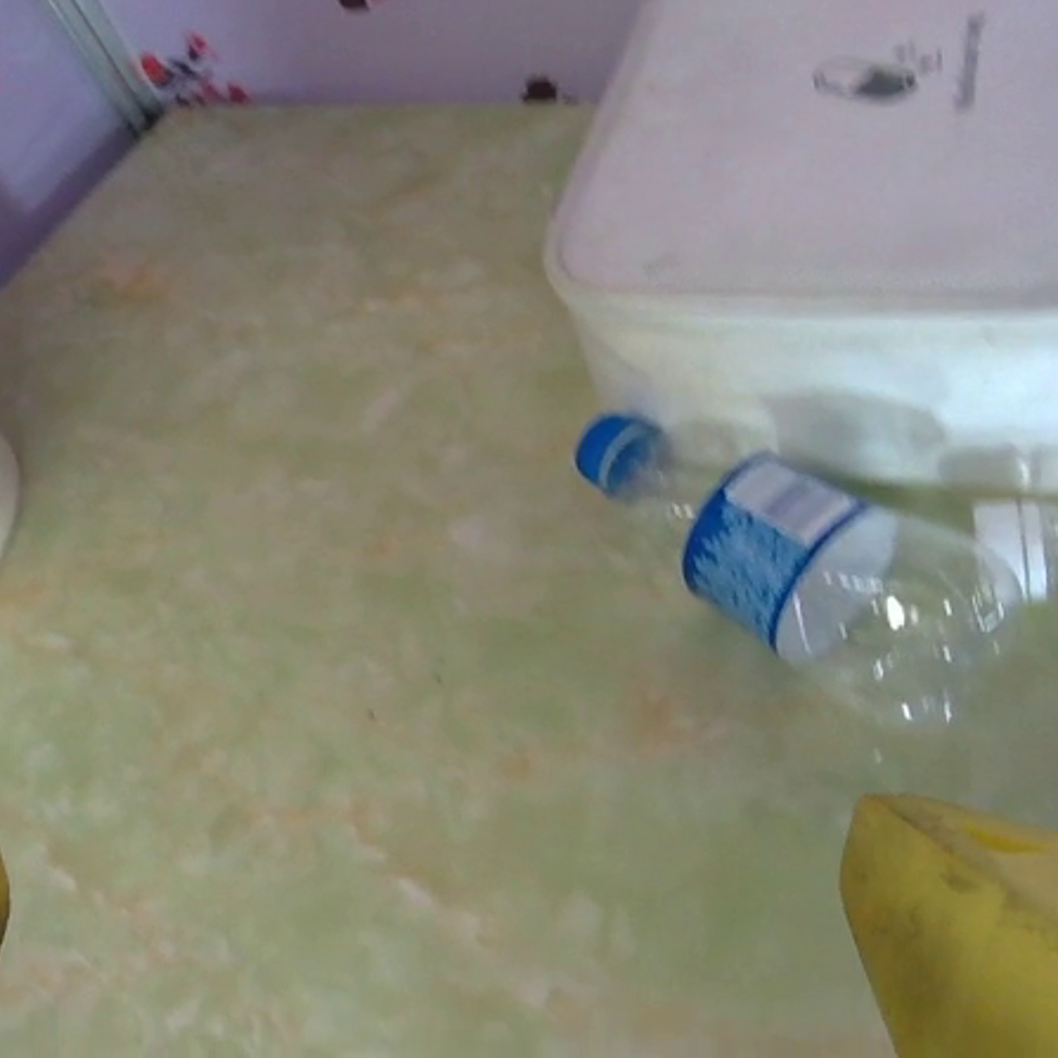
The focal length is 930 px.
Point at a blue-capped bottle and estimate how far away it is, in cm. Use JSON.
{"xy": [879, 597], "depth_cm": 32.0}
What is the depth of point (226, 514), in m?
0.46
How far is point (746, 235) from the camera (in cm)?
31.9
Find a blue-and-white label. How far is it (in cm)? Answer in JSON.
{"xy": [768, 519], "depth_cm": 29.1}
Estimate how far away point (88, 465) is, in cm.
52.9
